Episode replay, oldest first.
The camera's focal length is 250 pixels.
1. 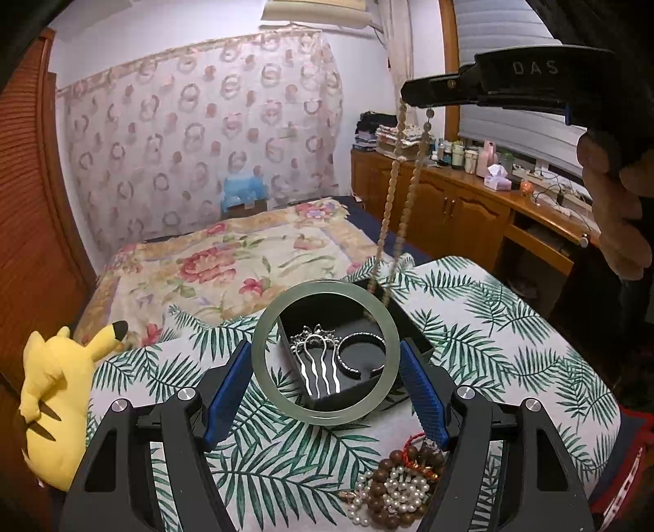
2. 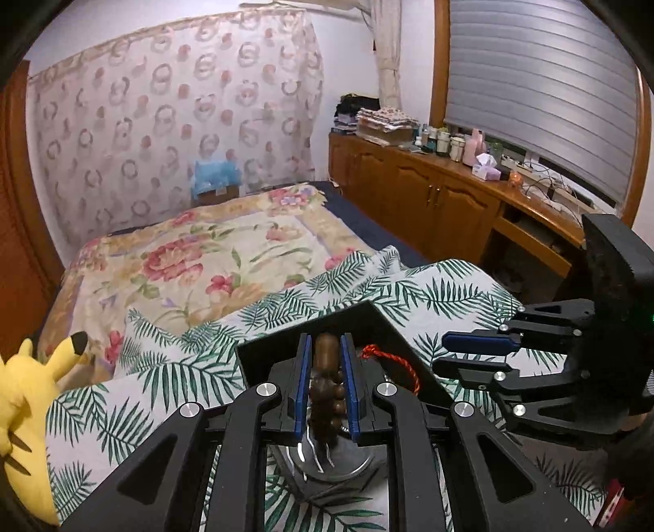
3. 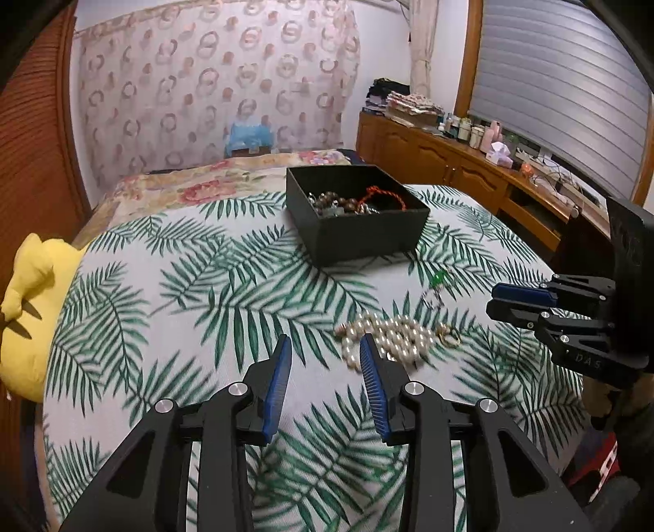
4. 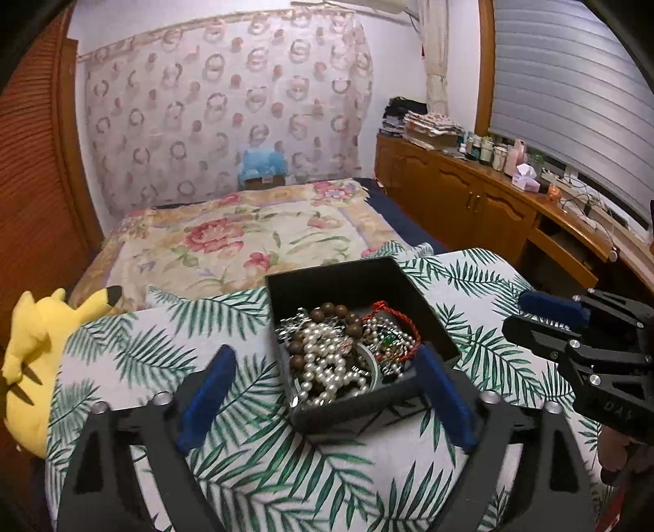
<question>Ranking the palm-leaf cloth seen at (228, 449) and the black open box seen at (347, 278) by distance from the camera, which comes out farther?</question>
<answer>the black open box</answer>
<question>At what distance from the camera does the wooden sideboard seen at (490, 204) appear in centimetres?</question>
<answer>about 108.4 centimetres</answer>
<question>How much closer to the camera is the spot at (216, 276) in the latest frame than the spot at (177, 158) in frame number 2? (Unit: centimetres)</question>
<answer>69.3 centimetres</answer>
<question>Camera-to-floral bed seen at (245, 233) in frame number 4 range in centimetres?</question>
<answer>about 95.9 centimetres</answer>
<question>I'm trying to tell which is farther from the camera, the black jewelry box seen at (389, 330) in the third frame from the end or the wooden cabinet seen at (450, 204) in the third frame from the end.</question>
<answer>the wooden cabinet</answer>
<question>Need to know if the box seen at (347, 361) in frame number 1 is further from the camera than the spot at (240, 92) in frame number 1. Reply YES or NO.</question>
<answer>NO</answer>
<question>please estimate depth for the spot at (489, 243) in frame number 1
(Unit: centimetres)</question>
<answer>about 112.4 centimetres</answer>
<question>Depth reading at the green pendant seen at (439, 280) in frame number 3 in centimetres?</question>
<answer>about 25.1 centimetres</answer>
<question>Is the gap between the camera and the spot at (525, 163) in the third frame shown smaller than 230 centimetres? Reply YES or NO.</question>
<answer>YES</answer>
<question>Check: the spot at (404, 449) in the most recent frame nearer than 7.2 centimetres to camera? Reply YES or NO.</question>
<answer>NO</answer>
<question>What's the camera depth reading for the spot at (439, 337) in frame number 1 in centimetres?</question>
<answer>about 30.2 centimetres</answer>
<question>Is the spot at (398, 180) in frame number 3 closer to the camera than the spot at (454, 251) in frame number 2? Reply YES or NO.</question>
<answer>NO</answer>
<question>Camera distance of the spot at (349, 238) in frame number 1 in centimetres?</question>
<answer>about 113.8 centimetres</answer>
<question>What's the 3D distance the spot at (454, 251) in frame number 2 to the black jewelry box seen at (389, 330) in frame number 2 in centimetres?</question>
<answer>about 126.3 centimetres</answer>
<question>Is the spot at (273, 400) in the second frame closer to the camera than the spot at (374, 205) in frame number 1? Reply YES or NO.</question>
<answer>YES</answer>
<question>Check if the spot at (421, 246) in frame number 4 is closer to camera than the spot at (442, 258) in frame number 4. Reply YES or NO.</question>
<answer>NO</answer>
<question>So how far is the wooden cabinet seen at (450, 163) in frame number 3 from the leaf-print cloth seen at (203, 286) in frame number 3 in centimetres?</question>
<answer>about 153.1 centimetres</answer>
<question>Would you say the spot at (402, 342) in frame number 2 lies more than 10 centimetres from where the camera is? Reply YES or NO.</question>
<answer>YES</answer>
